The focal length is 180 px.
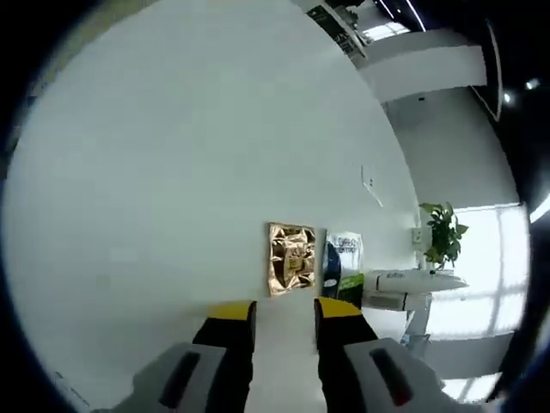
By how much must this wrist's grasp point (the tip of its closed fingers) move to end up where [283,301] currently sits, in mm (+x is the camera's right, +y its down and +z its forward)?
(2, 25, 30)

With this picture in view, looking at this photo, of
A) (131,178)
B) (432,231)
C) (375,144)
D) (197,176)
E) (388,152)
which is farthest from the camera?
(432,231)

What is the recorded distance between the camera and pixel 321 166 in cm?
21.4

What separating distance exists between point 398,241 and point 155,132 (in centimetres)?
63.8

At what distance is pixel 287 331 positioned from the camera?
0.15 m

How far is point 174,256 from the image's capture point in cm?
9.7

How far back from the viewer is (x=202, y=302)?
0.347 feet

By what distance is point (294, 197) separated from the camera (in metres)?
0.17

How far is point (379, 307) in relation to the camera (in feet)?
0.77

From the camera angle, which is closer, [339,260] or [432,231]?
[339,260]

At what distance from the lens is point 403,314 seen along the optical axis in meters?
0.67

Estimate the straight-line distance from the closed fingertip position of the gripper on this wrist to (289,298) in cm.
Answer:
4.4

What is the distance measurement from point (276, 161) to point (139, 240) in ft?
0.42

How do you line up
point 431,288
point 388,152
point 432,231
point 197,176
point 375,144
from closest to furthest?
1. point 197,176
2. point 431,288
3. point 375,144
4. point 388,152
5. point 432,231

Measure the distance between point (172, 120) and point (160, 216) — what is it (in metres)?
0.07

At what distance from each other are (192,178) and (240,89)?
0.10m

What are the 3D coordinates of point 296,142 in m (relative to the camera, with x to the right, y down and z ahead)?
(0.014, -0.082, 0.183)

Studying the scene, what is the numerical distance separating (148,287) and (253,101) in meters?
0.17

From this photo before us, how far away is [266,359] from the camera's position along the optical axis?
0.437ft

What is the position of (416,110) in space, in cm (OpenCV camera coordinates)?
(223.0, -180.6, 201.7)

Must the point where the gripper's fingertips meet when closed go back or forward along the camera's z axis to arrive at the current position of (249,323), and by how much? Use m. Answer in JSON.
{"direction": "back", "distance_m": 0.041}

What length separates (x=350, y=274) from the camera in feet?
0.76

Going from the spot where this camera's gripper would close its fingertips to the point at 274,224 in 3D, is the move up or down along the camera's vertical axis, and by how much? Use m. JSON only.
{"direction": "up", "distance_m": 0.046}

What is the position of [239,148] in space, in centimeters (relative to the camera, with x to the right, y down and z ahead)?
(-3.5, -5.6, 13.5)

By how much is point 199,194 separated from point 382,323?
52.9cm

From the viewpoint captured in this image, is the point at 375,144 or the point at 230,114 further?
the point at 375,144

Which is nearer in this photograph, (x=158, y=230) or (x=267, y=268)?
(x=158, y=230)
